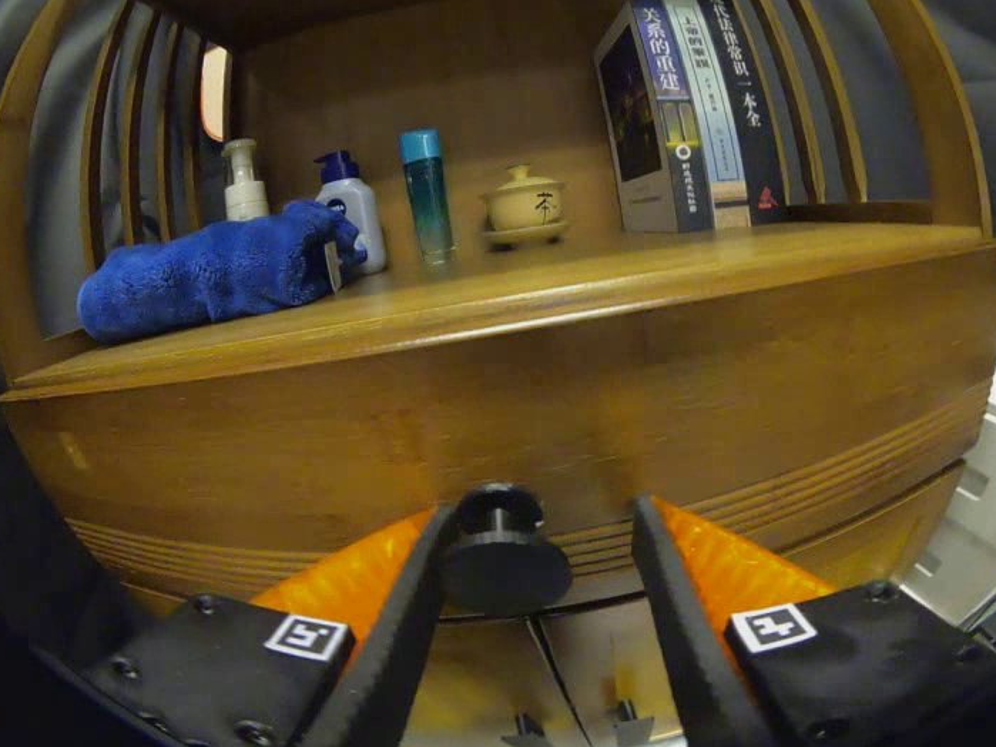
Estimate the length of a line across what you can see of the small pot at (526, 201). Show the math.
Physical size ~ 7.1 cm
Edge pixels: (485, 201), (561, 190)
Size in the image = sqrt((561 - 485)**2 + (201 - 190)**2) = 77 px
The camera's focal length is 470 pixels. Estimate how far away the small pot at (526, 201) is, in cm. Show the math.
Distance = focal length * physical size / size in the image = 470 * 7.1 / 77 = 43.3 cm
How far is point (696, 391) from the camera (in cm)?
15.3
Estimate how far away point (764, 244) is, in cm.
20.1
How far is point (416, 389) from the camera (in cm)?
14.3
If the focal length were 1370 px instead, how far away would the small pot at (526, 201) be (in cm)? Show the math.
Distance = focal length * physical size / size in the image = 1370 * 7.1 / 77 = 126.3 cm
